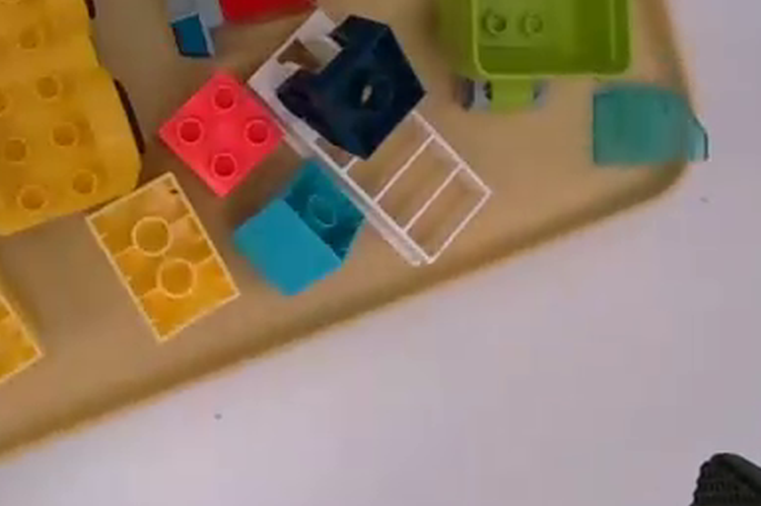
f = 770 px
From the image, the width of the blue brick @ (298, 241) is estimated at 4 cm.
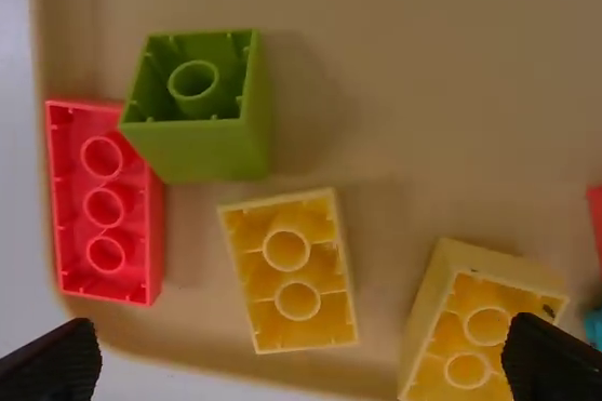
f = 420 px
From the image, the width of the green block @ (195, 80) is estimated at 4 cm.
